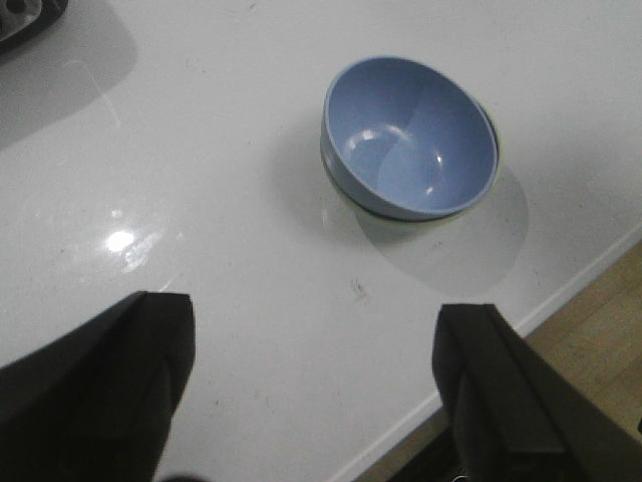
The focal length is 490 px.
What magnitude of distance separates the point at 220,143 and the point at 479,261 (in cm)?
24.1

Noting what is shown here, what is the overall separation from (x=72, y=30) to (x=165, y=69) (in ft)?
0.357

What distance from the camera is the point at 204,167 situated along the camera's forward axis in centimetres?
42.5

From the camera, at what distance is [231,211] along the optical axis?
0.407 metres

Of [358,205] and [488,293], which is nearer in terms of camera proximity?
[358,205]

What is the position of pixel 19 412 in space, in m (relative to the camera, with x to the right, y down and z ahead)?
(-0.040, 0.026, 0.066)

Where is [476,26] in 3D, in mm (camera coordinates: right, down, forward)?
(151, -186, 482)

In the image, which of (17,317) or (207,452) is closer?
(207,452)

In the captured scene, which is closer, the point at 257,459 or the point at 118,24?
the point at 257,459

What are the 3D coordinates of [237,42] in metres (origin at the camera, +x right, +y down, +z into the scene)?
(-0.082, -0.170, 0.479)

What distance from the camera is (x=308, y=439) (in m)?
0.339

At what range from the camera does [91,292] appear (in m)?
0.382

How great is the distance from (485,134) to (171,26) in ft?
1.054

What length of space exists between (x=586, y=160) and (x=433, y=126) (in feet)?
0.450

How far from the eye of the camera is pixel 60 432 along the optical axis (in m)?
0.073

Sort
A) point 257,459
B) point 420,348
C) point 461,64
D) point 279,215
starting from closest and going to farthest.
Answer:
point 257,459 → point 420,348 → point 279,215 → point 461,64

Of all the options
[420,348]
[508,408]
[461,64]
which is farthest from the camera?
[461,64]

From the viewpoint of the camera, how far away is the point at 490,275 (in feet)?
1.256

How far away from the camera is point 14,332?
37.0cm

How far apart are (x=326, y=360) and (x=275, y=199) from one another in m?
0.137

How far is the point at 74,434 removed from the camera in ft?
0.242

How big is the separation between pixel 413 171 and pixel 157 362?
33.7 centimetres

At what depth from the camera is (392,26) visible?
0.484m
